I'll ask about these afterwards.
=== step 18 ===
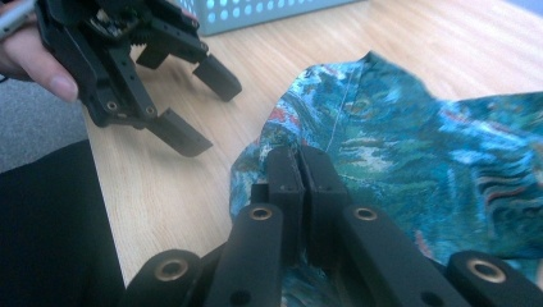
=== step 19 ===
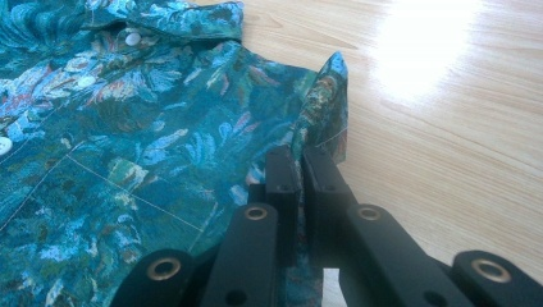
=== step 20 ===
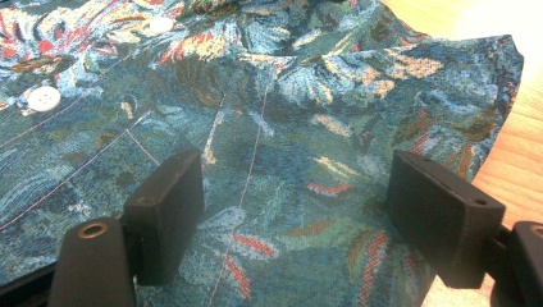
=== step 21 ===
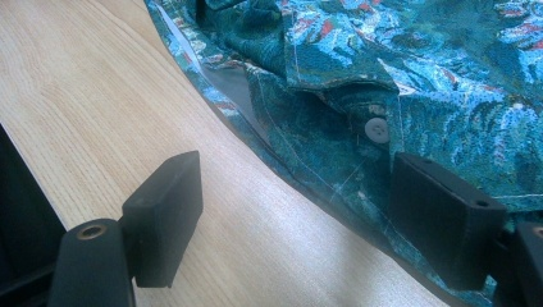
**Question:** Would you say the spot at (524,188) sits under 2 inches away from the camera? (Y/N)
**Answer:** N

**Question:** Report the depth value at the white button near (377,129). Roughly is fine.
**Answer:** 5 inches

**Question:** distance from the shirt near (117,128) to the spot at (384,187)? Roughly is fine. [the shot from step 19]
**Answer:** 7 inches

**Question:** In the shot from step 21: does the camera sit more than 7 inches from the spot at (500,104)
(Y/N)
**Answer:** N

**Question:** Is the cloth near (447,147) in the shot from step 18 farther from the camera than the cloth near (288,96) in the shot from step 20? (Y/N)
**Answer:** Y

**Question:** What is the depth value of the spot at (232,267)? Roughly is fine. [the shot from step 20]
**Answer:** 3 inches

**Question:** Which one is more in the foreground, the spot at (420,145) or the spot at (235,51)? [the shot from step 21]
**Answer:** the spot at (420,145)

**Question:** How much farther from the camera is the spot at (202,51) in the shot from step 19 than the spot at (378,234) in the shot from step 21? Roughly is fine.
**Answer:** 4 inches

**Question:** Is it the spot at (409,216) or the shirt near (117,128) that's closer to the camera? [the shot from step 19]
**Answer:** the spot at (409,216)

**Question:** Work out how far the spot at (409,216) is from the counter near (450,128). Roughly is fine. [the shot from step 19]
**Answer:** 3 inches

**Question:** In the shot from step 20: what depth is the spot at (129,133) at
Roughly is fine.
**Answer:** 4 inches

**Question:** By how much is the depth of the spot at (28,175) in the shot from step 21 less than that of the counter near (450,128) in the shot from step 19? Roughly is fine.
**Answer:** 3 inches

